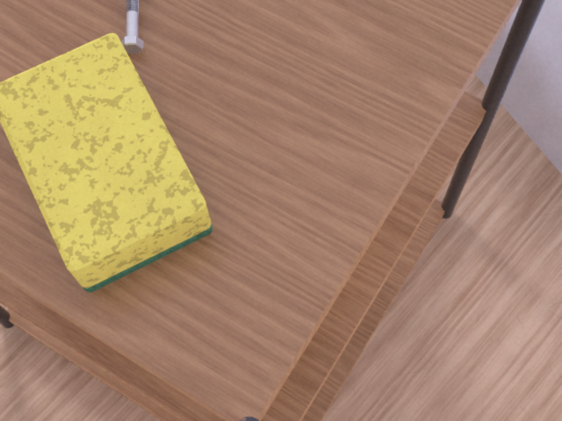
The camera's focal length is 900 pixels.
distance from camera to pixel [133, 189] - 37.2 cm
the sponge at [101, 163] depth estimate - 37.6 cm
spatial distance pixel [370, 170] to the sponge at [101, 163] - 12.0 cm
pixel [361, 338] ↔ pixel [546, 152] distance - 25.9 cm
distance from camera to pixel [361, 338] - 78.7 cm
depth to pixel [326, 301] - 38.8 cm
